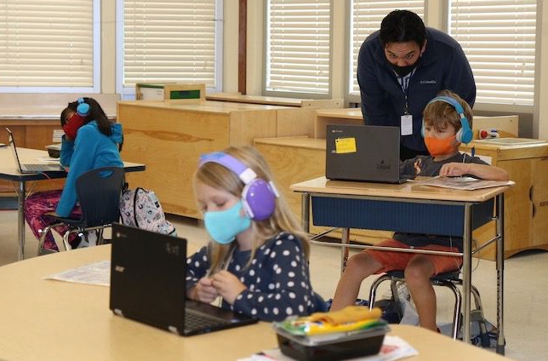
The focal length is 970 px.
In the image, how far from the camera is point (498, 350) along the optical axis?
4084 millimetres

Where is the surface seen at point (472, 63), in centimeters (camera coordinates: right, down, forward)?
(135, -79, 658)

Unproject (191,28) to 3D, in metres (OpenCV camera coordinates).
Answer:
(-0.71, -1.31, 8.36)

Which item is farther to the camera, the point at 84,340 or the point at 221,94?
the point at 221,94

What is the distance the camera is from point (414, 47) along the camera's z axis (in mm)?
3974

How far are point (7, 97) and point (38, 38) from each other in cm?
55

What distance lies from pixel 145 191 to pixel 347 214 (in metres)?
1.35

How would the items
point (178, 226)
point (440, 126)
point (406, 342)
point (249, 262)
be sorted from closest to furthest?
point (406, 342), point (249, 262), point (440, 126), point (178, 226)

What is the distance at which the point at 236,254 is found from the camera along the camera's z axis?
95.4 inches

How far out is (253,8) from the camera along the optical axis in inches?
326

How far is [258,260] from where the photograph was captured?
7.63 feet

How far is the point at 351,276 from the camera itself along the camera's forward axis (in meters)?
3.92

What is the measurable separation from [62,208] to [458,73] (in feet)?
6.78

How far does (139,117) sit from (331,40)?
164 cm

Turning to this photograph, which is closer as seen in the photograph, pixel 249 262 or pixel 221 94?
pixel 249 262

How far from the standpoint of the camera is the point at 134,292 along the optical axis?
7.18ft

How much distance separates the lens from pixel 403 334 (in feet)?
6.82

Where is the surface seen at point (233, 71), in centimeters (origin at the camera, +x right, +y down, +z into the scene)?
(-35, -96, 847)

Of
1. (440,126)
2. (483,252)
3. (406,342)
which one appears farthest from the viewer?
(483,252)

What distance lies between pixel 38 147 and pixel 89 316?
5527 mm

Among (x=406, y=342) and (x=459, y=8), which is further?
(x=459, y=8)

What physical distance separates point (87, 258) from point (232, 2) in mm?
5798

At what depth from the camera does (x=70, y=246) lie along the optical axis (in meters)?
4.83
